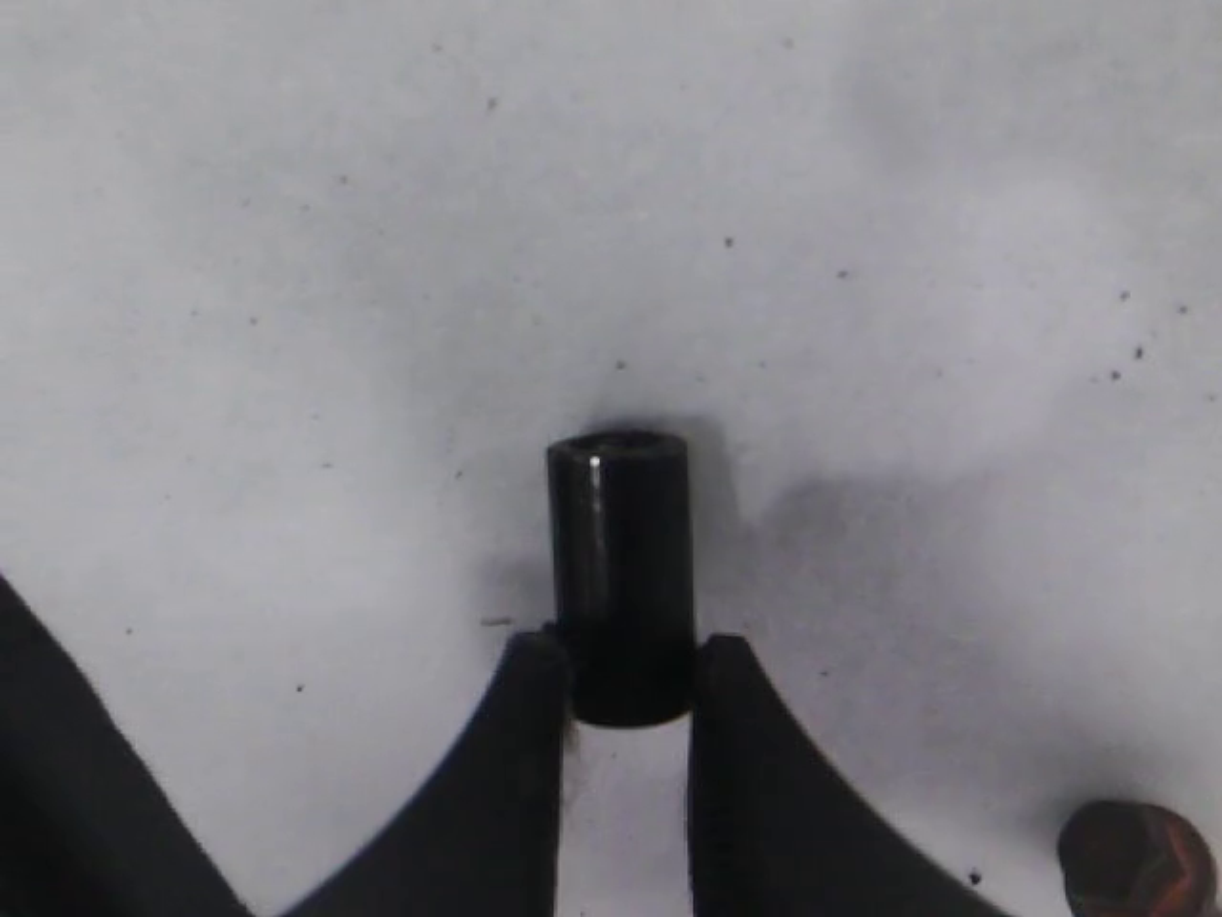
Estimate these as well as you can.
What size is the black sleeve along its longest edge?
36 mm.
gripper aperture needed for the black sleeve?
17 mm.
What distance separates the black sleeve from the camera?
111 mm.
